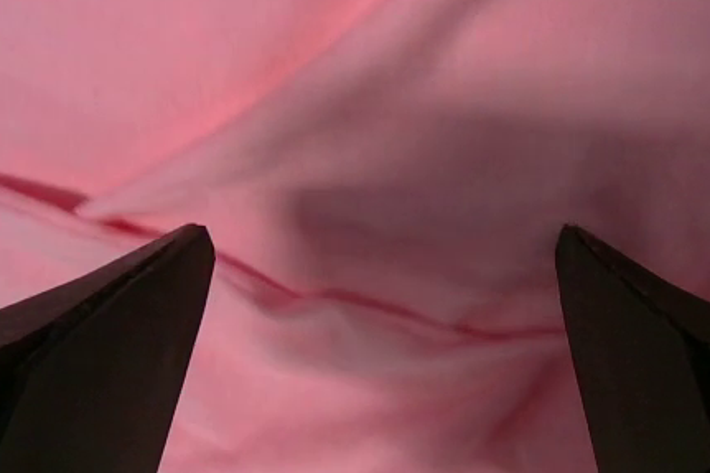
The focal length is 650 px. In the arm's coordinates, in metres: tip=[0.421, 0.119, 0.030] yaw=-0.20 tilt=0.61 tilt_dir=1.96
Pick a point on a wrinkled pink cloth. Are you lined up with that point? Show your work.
Wrinkled pink cloth: pixel (374, 20)
Going straight down, the gripper lands at: (408, 213)
Gap right in the picture ≈ -0.009 m
Gap up in the picture ≈ 0.048 m
Picture right, in the arm's axes = (cos(yaw), sin(yaw)) = (cos(-0.20), sin(-0.20)) = (0.980, -0.199)
Picture up, in the arm's axes = (-sin(yaw), cos(yaw)) = (0.199, 0.980)
Move = gap right * picture right + gap up * picture up = -0.009 * (0.980, -0.199) + 0.048 * (0.199, 0.980) = (0.001, 0.049) m
Target = tip + move = (0.421, 0.119) + (0.001, 0.049) = (0.422, 0.168) m
Distance to move = sqrt(0.001^2 + 0.049^2) = 0.049 m
Lined up (within 0.02 m)? 0.049 >= 0.02, so no
